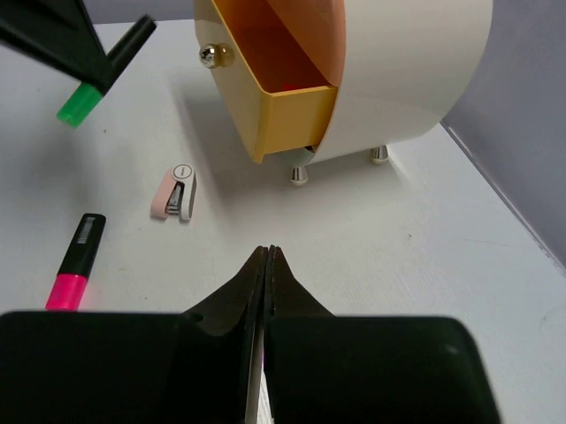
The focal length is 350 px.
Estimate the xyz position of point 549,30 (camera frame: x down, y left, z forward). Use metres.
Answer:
(-0.229, -0.326, 0.421)

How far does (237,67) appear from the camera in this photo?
0.985 feet

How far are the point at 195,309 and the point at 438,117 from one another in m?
0.381

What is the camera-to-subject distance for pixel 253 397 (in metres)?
0.072

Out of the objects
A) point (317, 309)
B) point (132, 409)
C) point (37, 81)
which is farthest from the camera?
point (37, 81)

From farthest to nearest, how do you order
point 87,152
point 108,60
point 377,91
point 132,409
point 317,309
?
1. point 87,152
2. point 377,91
3. point 108,60
4. point 317,309
5. point 132,409

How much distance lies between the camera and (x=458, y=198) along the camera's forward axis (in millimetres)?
474

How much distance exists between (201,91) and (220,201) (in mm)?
203

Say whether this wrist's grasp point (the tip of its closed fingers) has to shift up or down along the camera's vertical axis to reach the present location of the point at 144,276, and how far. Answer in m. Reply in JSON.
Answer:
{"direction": "down", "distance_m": 0.044}

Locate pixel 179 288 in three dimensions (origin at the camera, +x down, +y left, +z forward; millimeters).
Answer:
(72, 105, 349)

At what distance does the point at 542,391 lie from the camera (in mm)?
348

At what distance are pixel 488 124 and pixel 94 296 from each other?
1.887 feet

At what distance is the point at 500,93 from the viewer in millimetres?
496

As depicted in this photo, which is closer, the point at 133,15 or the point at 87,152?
the point at 87,152

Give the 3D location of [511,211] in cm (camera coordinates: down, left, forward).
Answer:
(-0.8, -32.0, 48.1)

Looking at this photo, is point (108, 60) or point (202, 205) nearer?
point (108, 60)

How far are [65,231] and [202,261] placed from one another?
149 millimetres

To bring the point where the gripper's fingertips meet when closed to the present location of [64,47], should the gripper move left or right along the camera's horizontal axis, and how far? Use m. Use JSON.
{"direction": "left", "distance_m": 0.139}

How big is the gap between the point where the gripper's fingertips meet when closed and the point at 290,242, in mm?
249

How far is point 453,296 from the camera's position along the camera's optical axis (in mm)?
391

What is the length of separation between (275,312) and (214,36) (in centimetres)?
33.5

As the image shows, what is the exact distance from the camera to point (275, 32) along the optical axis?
440 millimetres

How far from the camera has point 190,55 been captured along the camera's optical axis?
0.558 meters

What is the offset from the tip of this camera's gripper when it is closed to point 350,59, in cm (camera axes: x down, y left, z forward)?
(-14.0, -5.9, 11.9)

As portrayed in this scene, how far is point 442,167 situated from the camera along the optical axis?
503 mm

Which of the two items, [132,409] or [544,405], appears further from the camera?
[544,405]

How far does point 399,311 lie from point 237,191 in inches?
9.10
